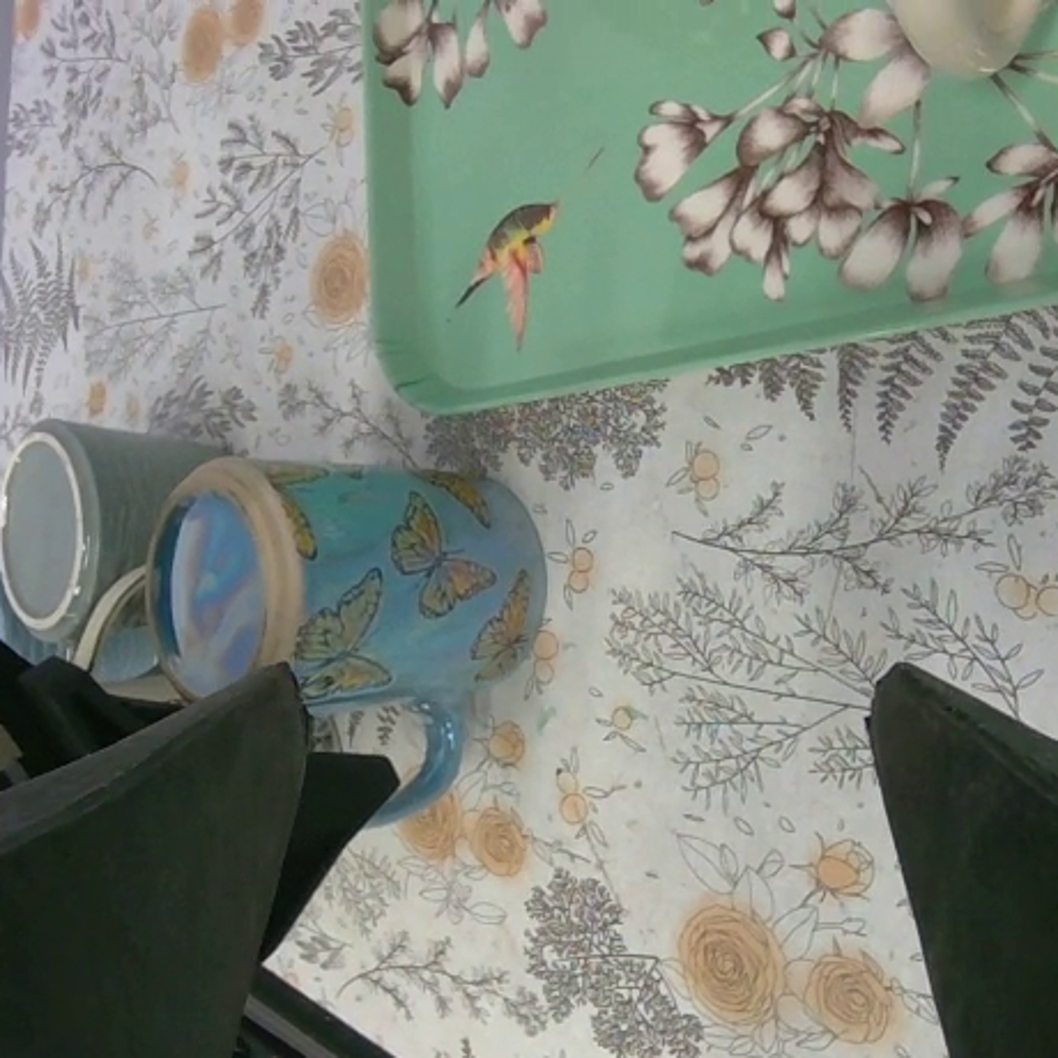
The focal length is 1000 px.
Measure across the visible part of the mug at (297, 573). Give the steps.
Real size ≈ 12.6 cm
Endpoints: (170, 499), (486, 683)
Size in the image = sqrt((486 - 170)^2 + (683 - 499)^2) = 366 px
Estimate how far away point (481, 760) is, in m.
0.40
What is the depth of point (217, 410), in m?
0.51
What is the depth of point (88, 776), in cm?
9.9
